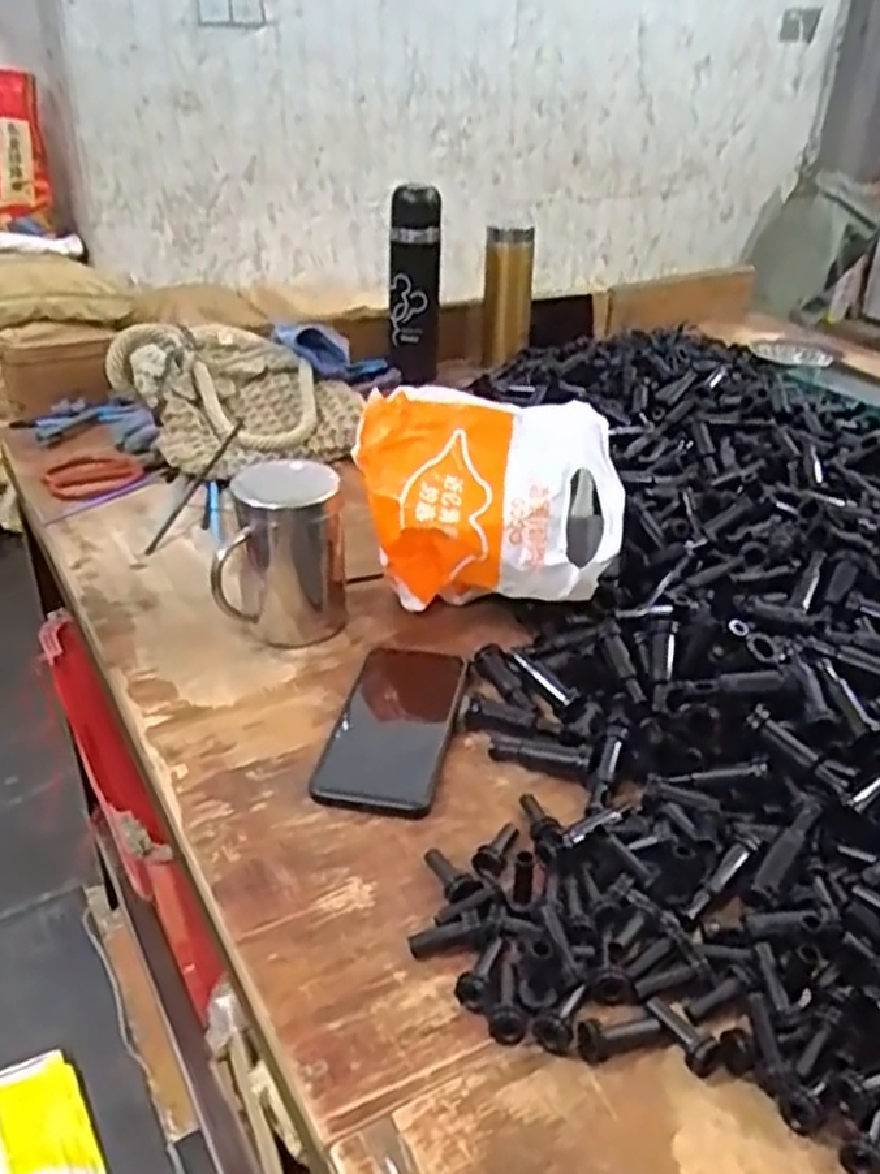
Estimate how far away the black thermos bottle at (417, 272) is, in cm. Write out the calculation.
Edges: (416, 184), (412, 386)
True span: about 25.8 cm
Apparent span = sqrt((416 - 412)^2 + (386 - 184)^2) = 202 px
Focal length: about 940 px
Distance from the camera = focal length * true span / apparent span = 940 * 25.8 / 202 = 120.1 cm
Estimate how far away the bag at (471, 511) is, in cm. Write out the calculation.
Edges: (366, 497), (625, 497)
True span: about 19.9 cm
Apparent span = 625 - 366 = 259 px
Distance from the camera = focal length * true span / apparent span = 940 * 19.9 / 259 = 72.2 cm
